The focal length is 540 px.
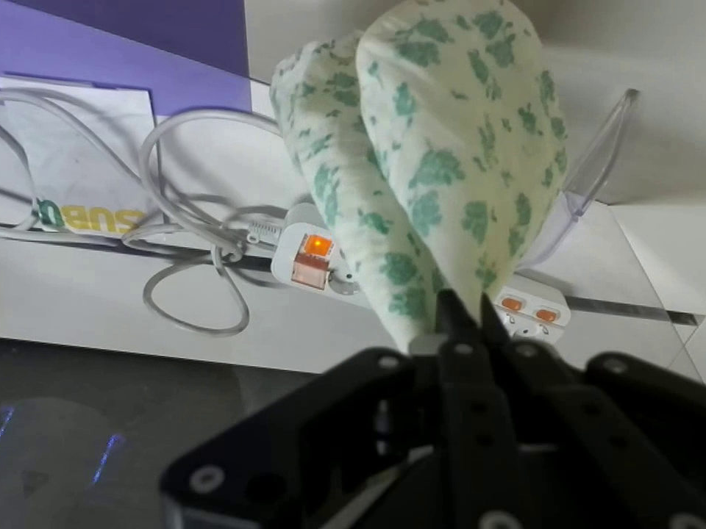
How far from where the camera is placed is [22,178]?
1.722ft

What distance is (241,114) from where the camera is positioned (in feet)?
1.566

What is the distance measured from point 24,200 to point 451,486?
580mm

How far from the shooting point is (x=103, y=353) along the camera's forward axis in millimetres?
718

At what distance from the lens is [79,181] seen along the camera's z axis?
519 millimetres

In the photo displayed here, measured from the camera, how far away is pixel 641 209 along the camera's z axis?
517 mm

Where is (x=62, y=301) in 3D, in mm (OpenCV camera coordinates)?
(-330, 42, 624)

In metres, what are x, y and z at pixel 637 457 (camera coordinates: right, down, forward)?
(0.045, 0.030, 0.084)

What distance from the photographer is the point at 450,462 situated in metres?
0.083

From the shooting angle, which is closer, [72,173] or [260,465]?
[260,465]

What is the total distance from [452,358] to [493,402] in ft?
0.085

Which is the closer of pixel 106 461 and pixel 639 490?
pixel 639 490

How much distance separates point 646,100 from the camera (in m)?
0.451

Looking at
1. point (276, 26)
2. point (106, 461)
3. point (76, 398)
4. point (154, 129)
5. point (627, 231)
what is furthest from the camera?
point (76, 398)

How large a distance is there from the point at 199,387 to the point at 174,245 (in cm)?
22.1

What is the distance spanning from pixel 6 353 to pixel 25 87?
1.249 ft

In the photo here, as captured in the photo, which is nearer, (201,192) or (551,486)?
(551,486)

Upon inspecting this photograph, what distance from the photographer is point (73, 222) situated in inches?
21.55

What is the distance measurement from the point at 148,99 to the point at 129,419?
1.253 ft

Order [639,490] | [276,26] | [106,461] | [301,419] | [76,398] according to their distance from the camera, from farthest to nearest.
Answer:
[76,398]
[106,461]
[276,26]
[301,419]
[639,490]

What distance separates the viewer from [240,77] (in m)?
0.461

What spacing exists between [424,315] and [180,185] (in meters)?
0.415

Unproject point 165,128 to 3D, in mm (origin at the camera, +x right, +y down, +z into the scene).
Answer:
(-165, -120, 483)
